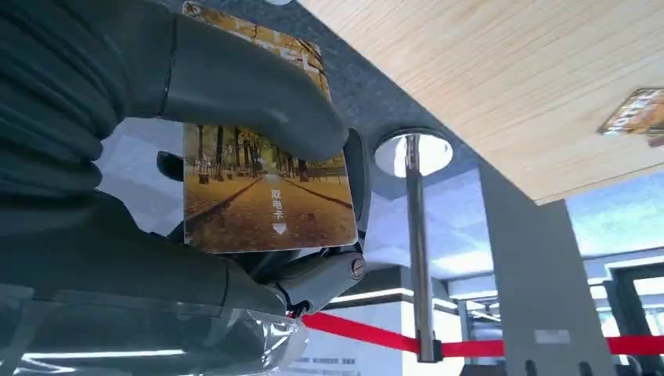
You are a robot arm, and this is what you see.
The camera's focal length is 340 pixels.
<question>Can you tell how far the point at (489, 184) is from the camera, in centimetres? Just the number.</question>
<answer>97.5</answer>
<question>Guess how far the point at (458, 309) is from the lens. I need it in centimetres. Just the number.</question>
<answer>311.9</answer>
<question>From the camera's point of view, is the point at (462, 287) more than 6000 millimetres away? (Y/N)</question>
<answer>N</answer>
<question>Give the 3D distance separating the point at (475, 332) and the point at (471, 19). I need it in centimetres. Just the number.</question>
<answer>341.3</answer>
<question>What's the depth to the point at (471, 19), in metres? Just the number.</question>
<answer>0.208</answer>
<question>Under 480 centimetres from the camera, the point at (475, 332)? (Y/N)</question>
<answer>Y</answer>
